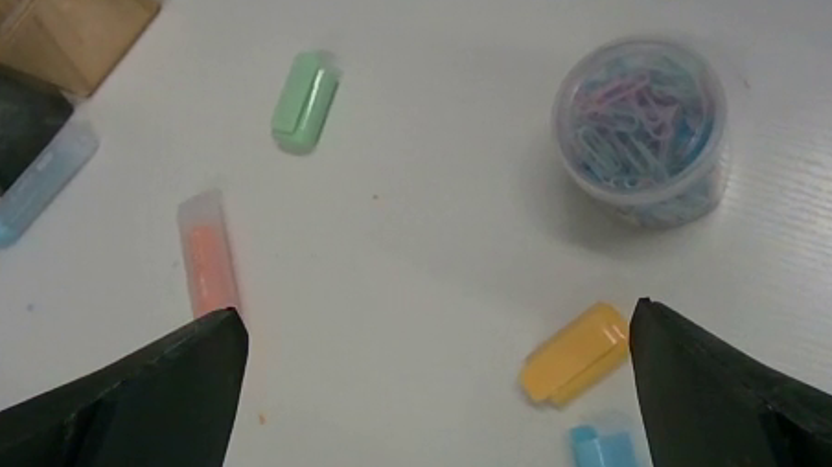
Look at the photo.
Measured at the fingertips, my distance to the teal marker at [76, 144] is 348 mm.
